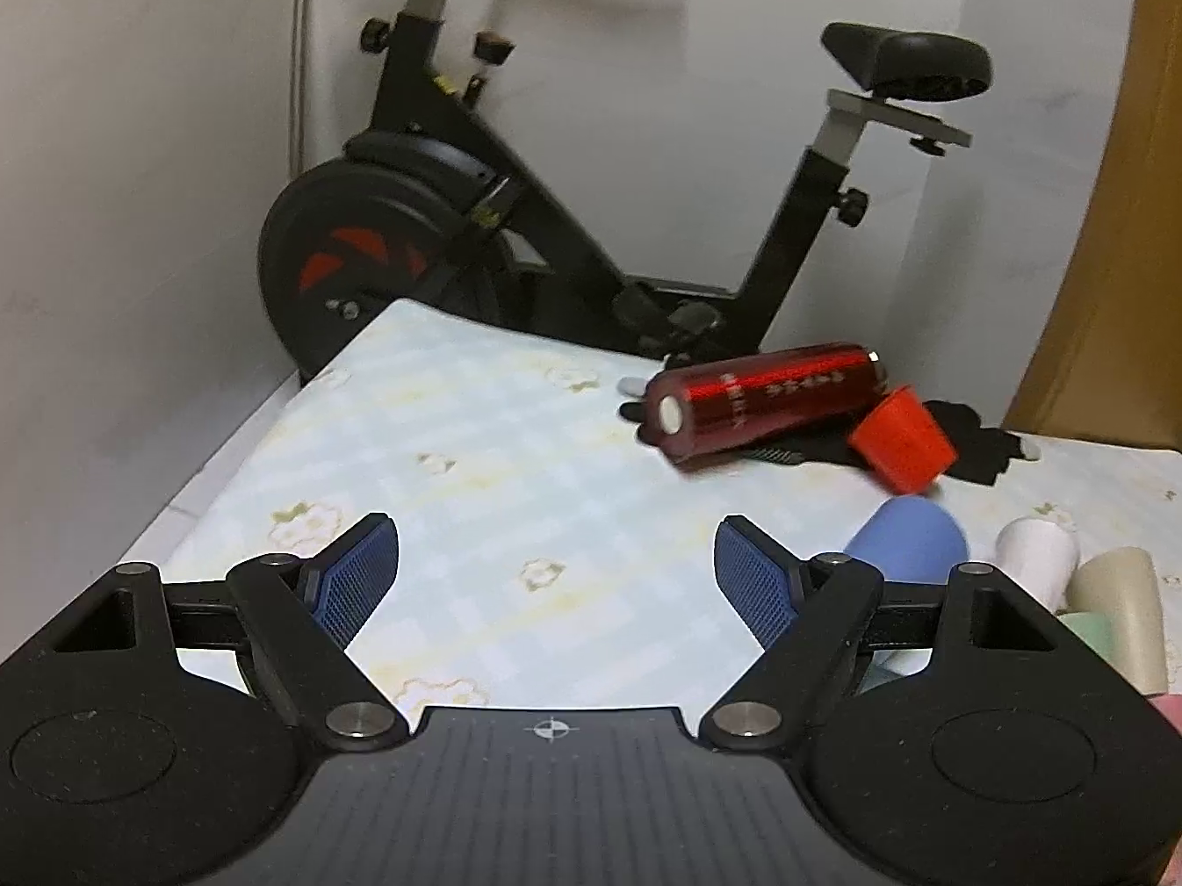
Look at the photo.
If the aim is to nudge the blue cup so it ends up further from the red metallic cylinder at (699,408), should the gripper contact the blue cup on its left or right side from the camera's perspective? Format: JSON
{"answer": "left"}
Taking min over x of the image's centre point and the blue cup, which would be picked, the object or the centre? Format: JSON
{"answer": "the centre"}
